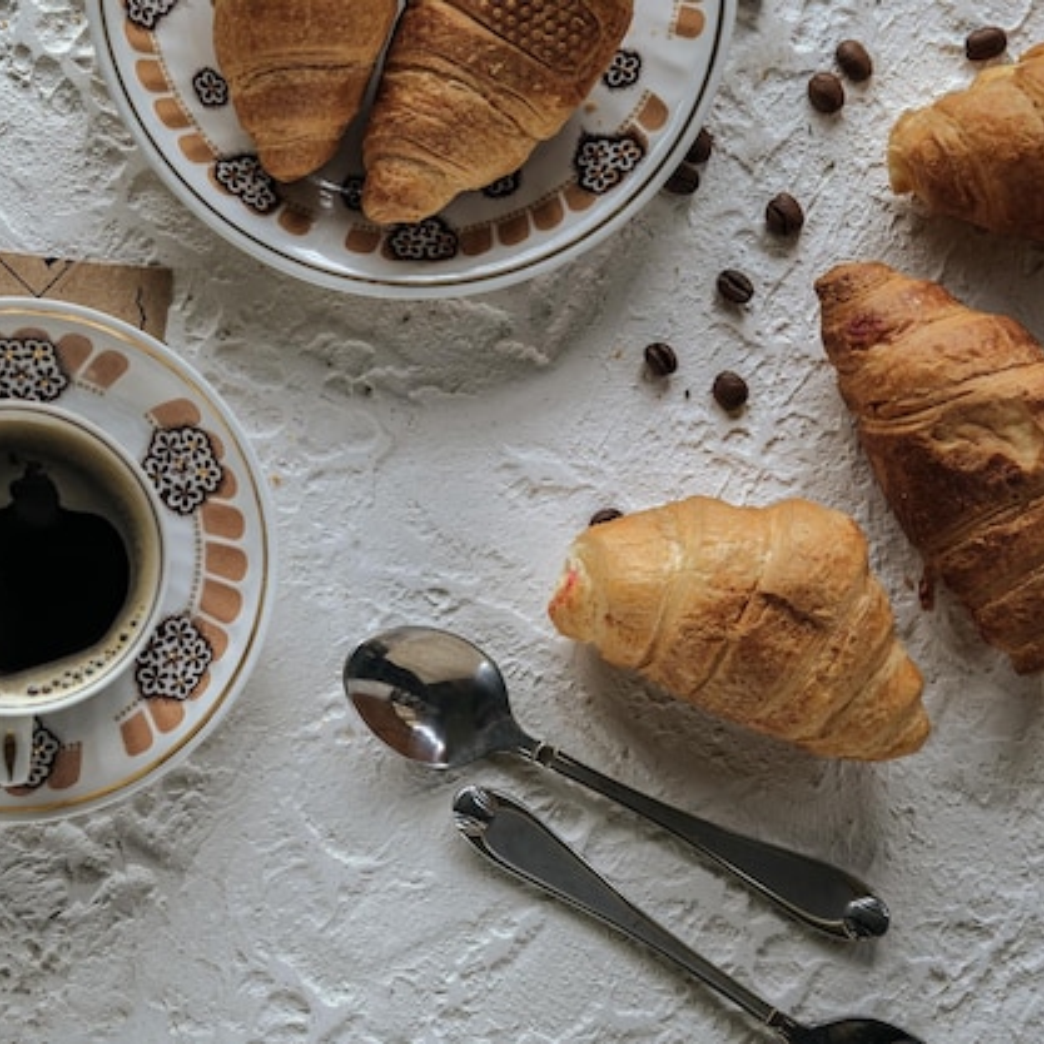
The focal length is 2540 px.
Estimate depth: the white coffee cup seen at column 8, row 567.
58.3 centimeters

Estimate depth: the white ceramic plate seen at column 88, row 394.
59.2 centimeters

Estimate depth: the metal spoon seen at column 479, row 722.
63.0 centimeters

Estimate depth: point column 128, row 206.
63.6 centimeters

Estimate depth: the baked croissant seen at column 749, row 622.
60.9 centimeters

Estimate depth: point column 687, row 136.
62.8 centimeters

